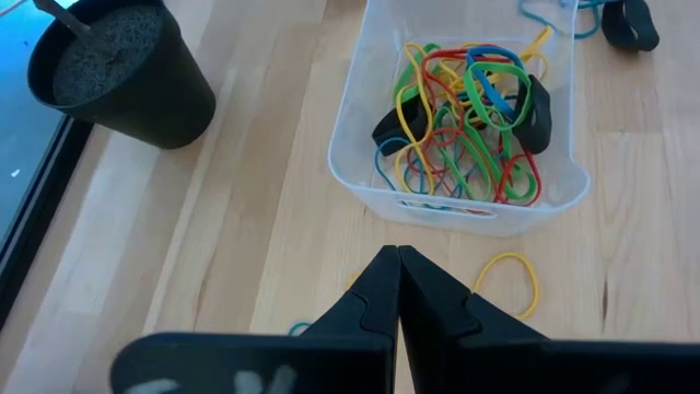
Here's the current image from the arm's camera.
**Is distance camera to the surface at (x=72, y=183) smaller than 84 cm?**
Yep

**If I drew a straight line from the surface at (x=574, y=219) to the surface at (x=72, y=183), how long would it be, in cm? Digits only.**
45.8

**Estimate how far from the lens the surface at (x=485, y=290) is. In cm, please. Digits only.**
24.0

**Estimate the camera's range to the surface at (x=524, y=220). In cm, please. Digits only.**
20.5

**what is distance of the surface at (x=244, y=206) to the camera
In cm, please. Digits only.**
30.6

